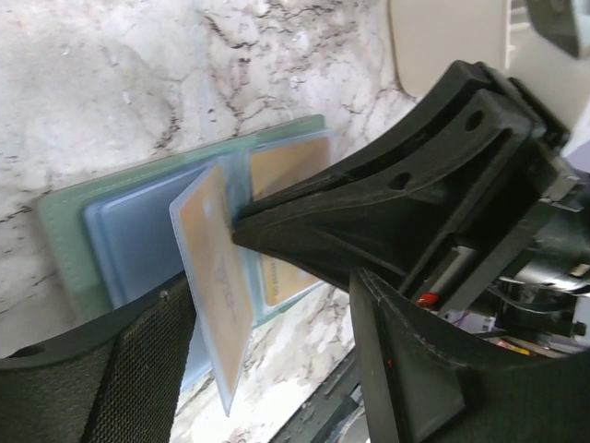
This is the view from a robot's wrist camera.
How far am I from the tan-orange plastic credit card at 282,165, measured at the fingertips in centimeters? About 7.8cm.
